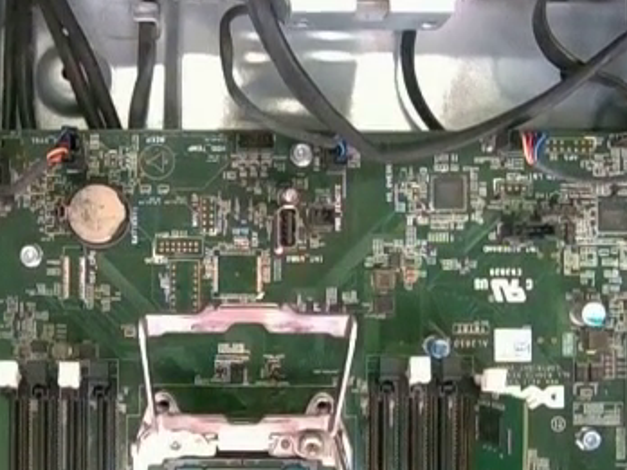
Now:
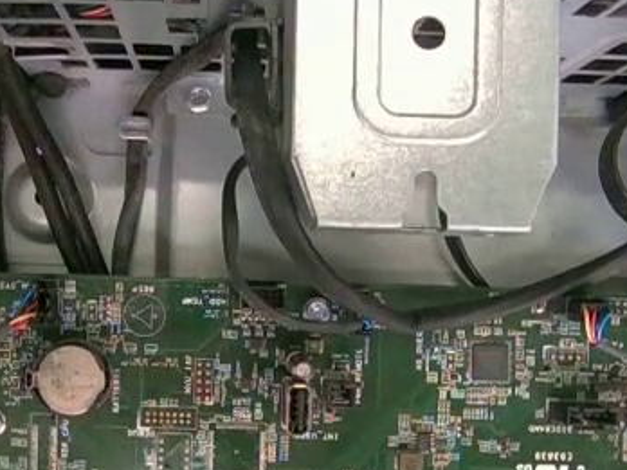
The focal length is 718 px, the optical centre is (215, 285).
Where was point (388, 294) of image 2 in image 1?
[361, 139]
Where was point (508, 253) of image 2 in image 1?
[463, 108]
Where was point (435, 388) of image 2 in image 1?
[403, 215]
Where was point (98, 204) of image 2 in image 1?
[115, 81]
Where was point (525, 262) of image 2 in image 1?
[477, 116]
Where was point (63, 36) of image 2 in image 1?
out of view
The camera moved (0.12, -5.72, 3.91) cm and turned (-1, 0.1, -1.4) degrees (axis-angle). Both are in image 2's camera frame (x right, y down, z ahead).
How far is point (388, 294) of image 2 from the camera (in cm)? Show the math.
Same point in image 1: (361, 139)
Lens distortion: small
Without the rotation = (361, 139) rotated by (1, -0.1, 1.4) degrees = (364, 130)
Shift in y = 130 - 294 = -164 px
Pixels from centre = 130 - 285 = -155 px
Depth = (focal length * move down - pixels from centre * move ahead) / shift = (718 * (-5.72) - (-155) * 3.91) / (-164) = (-4106.96 - (-606.05)) / (-164) = -3500.91 / (-164) = 21.3 cm
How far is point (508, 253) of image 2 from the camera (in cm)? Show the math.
Same point in image 1: (463, 108)
Lens distortion: small
Without the rotation = (463, 108) rotated by (1, -0.1, 1.4) degrees = (467, 101)
Shift in y = 101 - 253 = -152 px
Pixels from centre = 101 - 285 = -184 px
Depth = (focal length * move down - pixels from centre * move ahead) / shift = (718 * (-5.72) - (-184) * 3.91) / (-152) = (-4106.96 - (-719.44)) / (-152) = -3387.52 / (-152) = 22.3 cm
